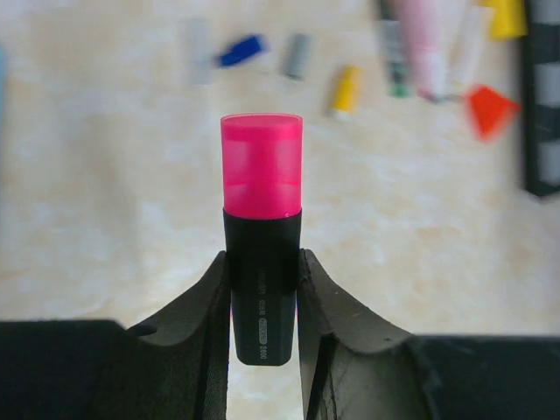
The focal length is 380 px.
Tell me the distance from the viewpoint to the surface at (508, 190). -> 14.5in
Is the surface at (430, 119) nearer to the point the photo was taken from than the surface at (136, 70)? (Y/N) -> N
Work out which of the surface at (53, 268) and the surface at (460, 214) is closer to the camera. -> The surface at (53, 268)
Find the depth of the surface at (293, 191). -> 5.0in
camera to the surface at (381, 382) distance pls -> 1.8in
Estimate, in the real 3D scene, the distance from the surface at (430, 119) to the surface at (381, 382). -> 12.4in
